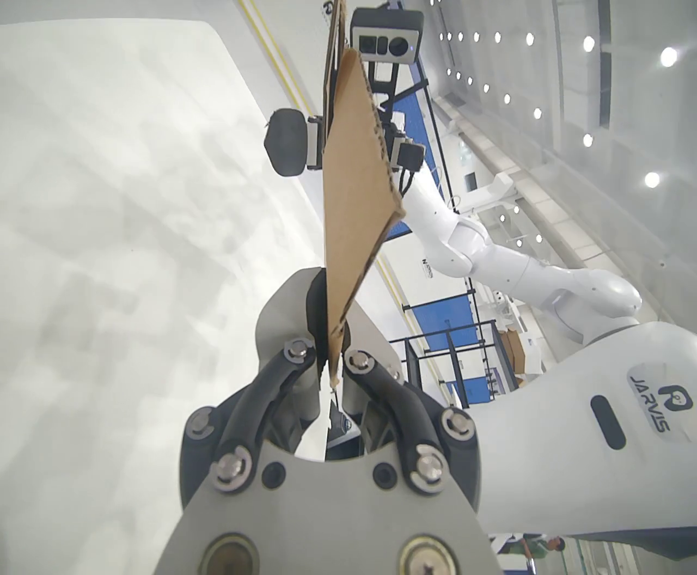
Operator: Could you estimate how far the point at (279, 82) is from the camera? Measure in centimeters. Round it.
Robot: 228
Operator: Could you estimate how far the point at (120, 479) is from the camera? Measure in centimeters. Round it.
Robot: 17
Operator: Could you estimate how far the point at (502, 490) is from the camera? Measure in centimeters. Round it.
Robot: 38
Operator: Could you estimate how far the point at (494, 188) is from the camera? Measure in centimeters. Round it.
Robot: 521
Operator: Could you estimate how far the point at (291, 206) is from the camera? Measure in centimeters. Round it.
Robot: 54
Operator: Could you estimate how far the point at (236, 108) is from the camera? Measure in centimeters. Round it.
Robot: 44
